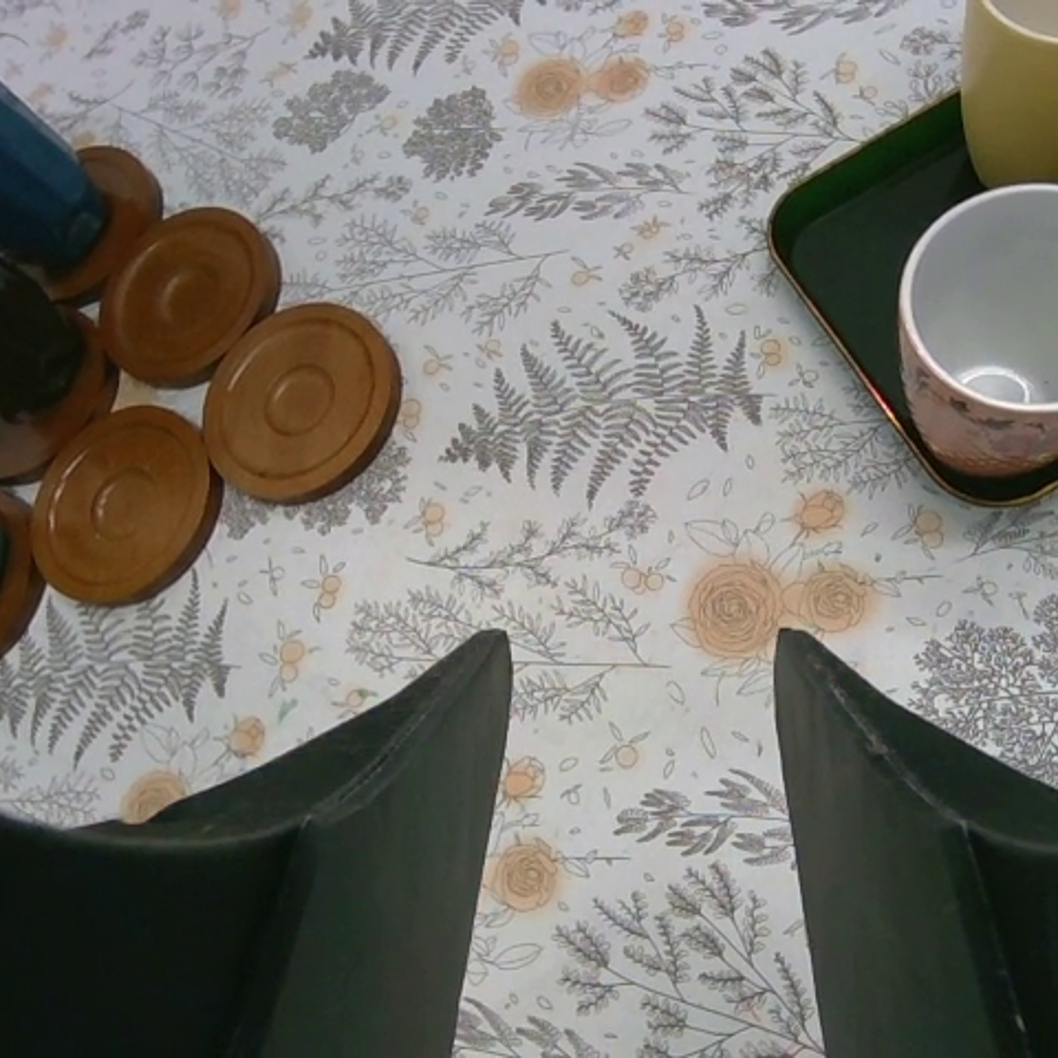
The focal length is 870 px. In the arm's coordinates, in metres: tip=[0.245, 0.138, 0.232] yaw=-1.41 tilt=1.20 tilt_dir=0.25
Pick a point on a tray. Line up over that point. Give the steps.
Tray: pixel (847, 225)
Spot straight below the gripper: (774, 751)
Error right in the picture ≈ 0.046 m
Error up in the picture ≈ 0.240 m
Picture right, in the arm's axes = (cos(yaw), sin(yaw)) = (cos(-1.41), sin(-1.41)) = (0.160, -0.987)
Picture up, in the arm's axes = (-sin(yaw), cos(yaw)) = (0.987, 0.160)
Move = error right * picture right + error up * picture up = 0.046 * (0.160, -0.987) + 0.240 * (0.987, 0.160) = (0.244, -0.007) m
Target = tip + move = (0.245, 0.138) + (0.244, -0.007) = (0.489, 0.131) m
Length of the move = sqrt(0.244^2 + (-0.007)^2) = 0.244 m
Already lined up (within 0.02 m)? 0.244 >= 0.02, so no
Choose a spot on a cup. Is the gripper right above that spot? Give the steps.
Cup: pixel (1041, 307)
Spot straight below the gripper: (774, 751)
Error right in the picture ≈ 0.112 m
Error up in the picture ≈ 0.154 m
Picture right, in the arm's axes = (cos(yaw), sin(yaw)) = (cos(-1.41), sin(-1.41)) = (0.160, -0.987)
Picture up, in the arm's axes = (-sin(yaw), cos(yaw)) = (0.987, 0.160)
Move = error right * picture right + error up * picture up = 0.112 * (0.160, -0.987) + 0.154 * (0.987, 0.160) = (0.170, -0.086) m
Target = tip + move = (0.245, 0.138) + (0.170, -0.086) = (0.415, 0.052) m
Length of the move = sqrt(0.170^2 + (-0.086)^2) = 0.191 m
Lined up (within 0.02 m)? 0.191 >= 0.02, so no
